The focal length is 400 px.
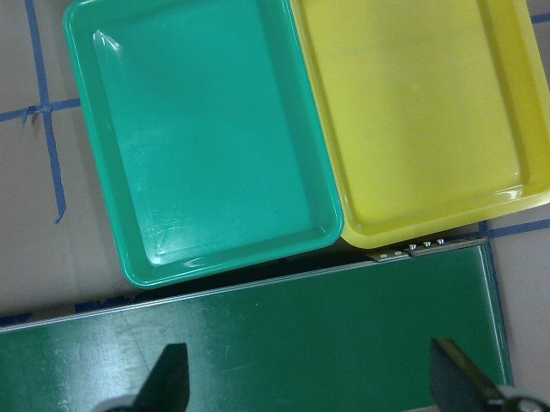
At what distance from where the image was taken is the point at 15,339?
0.398 meters

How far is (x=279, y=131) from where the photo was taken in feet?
1.511

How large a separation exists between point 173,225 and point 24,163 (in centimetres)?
19.1

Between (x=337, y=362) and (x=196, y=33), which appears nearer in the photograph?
(x=337, y=362)

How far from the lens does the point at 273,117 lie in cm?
46.1

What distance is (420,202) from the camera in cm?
46.4

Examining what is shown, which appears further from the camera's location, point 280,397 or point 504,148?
point 504,148

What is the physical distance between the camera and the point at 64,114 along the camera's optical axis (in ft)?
1.537

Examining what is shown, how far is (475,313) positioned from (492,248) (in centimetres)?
10.5

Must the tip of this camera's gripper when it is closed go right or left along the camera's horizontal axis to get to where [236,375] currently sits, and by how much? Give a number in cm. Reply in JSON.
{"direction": "left", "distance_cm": 5.2}

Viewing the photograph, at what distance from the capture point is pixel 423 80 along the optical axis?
0.464 metres

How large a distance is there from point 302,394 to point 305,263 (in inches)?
5.42

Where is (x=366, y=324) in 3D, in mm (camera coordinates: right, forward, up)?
(89, 398, -118)

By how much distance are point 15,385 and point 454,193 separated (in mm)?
512

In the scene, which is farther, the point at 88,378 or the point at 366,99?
the point at 366,99

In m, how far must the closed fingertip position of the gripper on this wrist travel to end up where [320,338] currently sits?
0.251

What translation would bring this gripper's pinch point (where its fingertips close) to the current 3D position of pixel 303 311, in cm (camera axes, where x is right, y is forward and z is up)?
(1.5, 23.7, -4.7)

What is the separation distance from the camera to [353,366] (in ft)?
1.305

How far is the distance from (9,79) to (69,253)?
218 mm

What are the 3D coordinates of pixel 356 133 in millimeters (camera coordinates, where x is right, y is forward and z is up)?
(92, 465, 84)

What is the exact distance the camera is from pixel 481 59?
463 mm

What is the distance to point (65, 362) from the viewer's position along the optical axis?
400 millimetres

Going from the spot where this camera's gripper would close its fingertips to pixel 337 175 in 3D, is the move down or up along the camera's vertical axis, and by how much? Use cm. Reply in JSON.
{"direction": "up", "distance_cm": 9.2}

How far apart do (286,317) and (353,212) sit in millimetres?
145

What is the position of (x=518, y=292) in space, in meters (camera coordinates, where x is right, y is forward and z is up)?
(0.283, 0.466, -0.101)
